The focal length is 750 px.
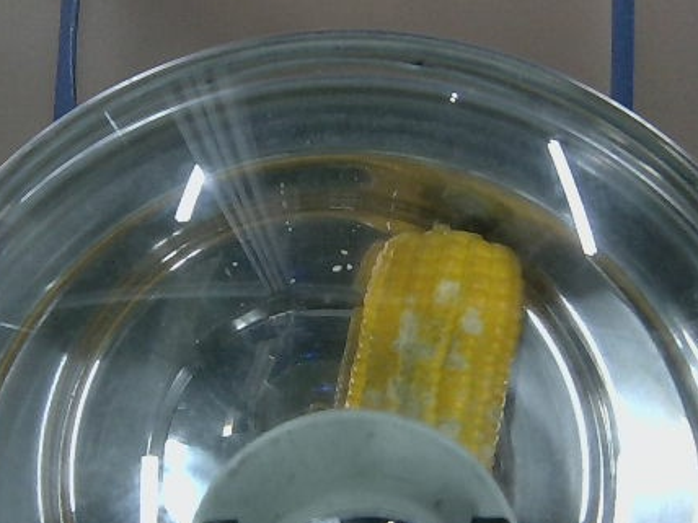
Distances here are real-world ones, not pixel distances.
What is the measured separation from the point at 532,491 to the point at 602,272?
79mm

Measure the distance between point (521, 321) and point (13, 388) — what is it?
0.497 feet

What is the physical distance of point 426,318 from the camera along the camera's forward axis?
22.9 cm

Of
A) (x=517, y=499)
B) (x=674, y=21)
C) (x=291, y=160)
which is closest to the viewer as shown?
(x=291, y=160)

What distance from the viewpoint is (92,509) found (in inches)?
9.86

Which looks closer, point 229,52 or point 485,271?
point 229,52

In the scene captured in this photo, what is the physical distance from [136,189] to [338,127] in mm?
58

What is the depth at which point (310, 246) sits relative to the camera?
0.862 feet

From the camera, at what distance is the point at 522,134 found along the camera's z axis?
0.204 metres

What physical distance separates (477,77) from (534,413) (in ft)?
0.364

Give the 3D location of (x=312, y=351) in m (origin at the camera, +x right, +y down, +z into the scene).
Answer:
(-0.014, 0.034, 0.287)

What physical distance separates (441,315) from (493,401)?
0.032 m

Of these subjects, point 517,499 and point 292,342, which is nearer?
point 517,499

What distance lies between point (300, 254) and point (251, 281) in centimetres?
2.0

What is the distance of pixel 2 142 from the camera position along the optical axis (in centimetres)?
31.5

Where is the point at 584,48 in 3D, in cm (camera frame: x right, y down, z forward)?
(10.2, -9.3, 33.7)

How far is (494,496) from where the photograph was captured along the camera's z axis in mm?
153

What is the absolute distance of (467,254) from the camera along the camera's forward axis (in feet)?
0.754

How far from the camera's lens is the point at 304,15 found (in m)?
0.328

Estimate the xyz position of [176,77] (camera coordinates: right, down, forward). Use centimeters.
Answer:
(-4.4, -4.7, 19.1)

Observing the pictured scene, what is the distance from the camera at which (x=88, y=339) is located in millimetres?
232

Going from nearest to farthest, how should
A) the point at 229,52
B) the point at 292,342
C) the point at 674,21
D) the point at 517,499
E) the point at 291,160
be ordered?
1. the point at 229,52
2. the point at 291,160
3. the point at 517,499
4. the point at 292,342
5. the point at 674,21

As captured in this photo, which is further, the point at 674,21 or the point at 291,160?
the point at 674,21
